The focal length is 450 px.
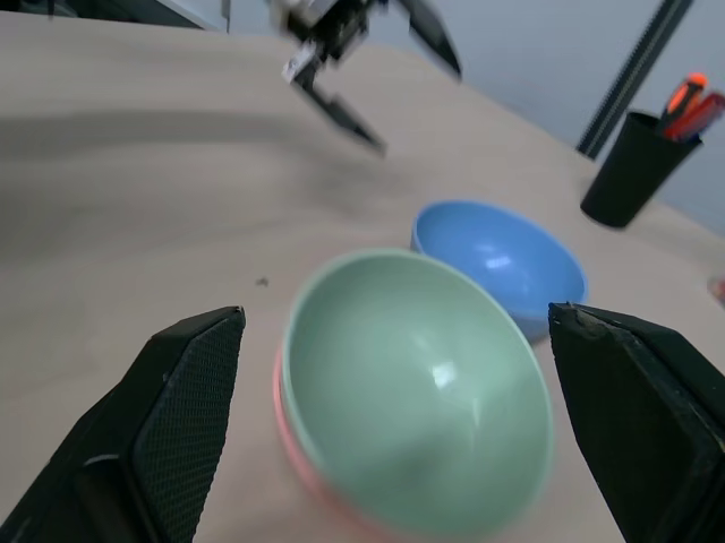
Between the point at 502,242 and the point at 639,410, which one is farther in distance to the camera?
the point at 502,242

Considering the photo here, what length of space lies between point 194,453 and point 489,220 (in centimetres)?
34.5

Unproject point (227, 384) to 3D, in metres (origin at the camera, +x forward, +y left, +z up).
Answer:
(0.090, 0.026, -0.023)

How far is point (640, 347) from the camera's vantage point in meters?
0.071

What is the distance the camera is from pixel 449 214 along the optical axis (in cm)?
36.6

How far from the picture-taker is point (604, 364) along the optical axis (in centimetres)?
7.6

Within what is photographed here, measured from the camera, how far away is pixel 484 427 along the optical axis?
0.244 metres

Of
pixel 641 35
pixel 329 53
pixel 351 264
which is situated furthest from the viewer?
pixel 641 35

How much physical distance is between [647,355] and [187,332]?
0.076m

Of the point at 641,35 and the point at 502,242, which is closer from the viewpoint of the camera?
the point at 502,242

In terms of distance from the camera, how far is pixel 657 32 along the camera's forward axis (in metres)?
0.763

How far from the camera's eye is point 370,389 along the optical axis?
25.0 centimetres

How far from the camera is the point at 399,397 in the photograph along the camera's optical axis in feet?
0.839

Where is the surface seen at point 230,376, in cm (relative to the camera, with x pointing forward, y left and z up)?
(9.2, 2.6, -2.2)

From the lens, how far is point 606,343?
0.246 feet

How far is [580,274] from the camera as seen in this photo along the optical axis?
34.0cm

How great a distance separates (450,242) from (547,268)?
0.270ft

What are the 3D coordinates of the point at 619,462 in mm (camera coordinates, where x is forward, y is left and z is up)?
(71, -43, -31)

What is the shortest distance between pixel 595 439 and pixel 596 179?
537 millimetres

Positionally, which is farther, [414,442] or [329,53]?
[329,53]

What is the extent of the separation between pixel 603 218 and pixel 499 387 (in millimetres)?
383

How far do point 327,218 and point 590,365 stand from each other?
331 mm

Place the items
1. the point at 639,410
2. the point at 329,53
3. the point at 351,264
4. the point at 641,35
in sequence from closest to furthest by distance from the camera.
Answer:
the point at 639,410
the point at 351,264
the point at 329,53
the point at 641,35
